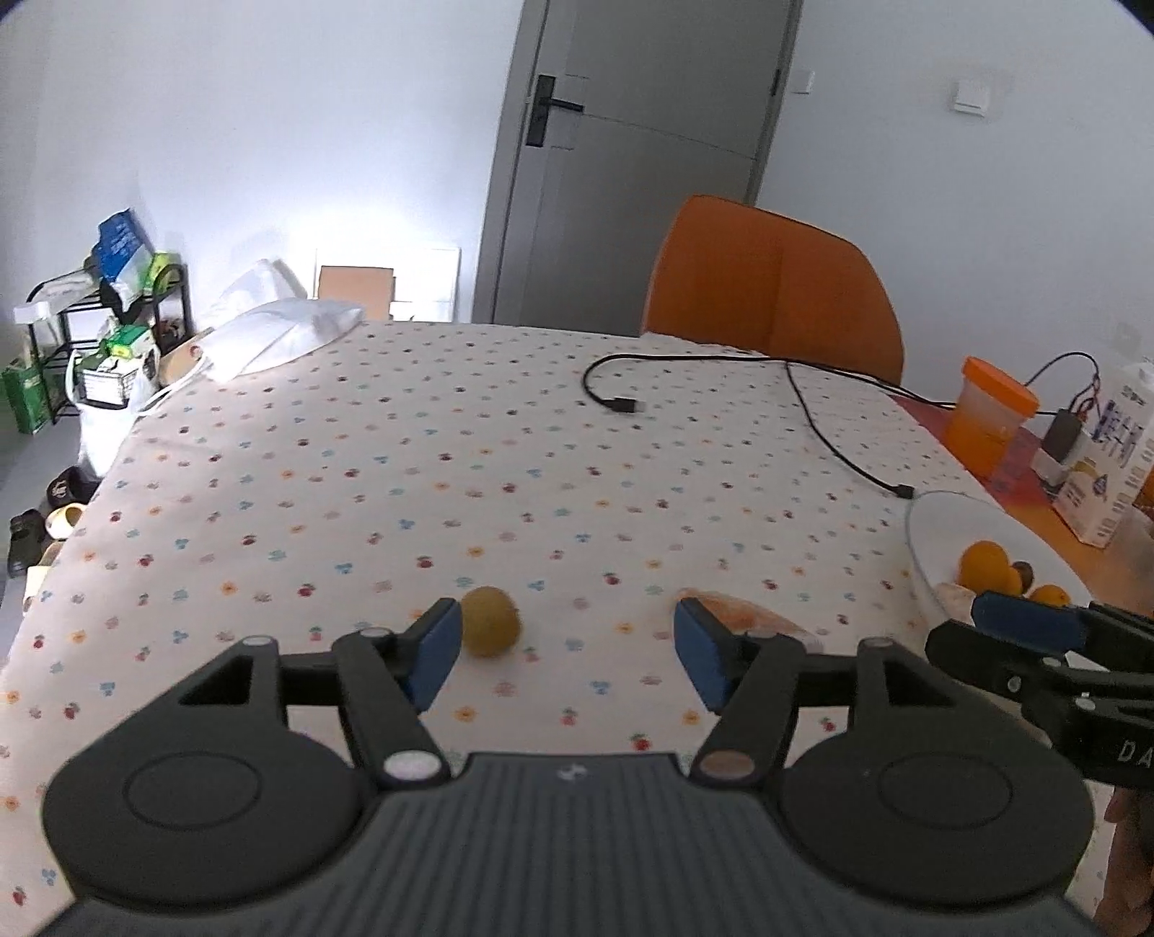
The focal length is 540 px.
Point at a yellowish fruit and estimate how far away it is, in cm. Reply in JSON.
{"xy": [490, 629], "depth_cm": 19.7}
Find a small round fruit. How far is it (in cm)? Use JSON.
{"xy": [983, 564], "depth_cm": 26.3}
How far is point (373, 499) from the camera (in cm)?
26.4
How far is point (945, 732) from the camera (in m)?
0.056
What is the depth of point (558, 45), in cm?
117.6
